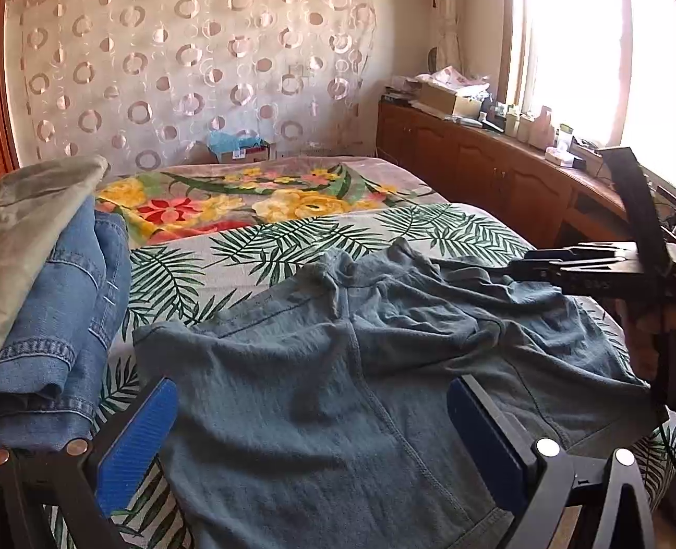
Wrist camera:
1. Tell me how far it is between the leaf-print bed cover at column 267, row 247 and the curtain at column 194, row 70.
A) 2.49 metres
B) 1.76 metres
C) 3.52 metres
B
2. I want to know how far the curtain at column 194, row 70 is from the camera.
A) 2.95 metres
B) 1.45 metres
B
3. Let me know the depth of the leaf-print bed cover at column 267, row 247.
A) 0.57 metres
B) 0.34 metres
B
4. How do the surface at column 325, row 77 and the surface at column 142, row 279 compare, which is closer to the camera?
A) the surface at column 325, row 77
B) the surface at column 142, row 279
B
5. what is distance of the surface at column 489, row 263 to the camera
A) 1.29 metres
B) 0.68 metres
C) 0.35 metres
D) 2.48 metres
C
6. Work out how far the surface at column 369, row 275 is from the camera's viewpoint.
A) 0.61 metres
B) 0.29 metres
B
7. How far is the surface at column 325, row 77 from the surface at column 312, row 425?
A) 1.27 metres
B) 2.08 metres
B
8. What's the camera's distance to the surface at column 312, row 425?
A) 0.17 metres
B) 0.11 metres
A
